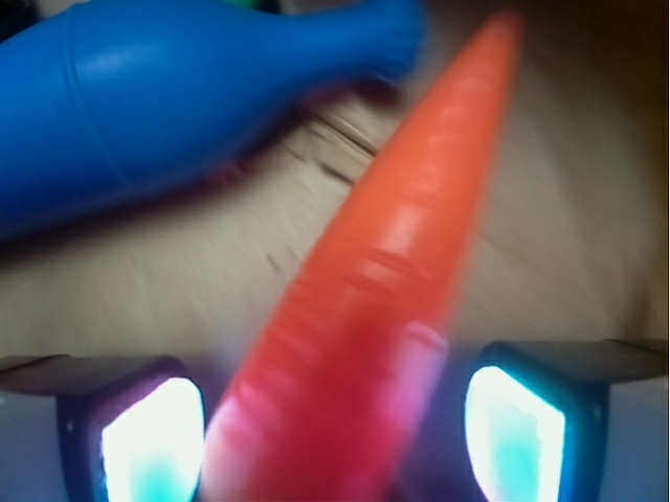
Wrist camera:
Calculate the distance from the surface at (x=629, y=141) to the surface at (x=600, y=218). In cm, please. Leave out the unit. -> 2.2
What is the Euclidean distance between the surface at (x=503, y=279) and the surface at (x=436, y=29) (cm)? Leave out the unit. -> 6.5
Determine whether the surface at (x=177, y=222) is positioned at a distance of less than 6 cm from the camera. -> No
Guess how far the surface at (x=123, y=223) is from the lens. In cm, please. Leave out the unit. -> 8.1
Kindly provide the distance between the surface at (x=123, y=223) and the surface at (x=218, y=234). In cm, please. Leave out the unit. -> 2.3
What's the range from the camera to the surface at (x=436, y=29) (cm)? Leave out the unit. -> 8.5
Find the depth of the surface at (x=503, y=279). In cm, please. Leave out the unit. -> 7.8
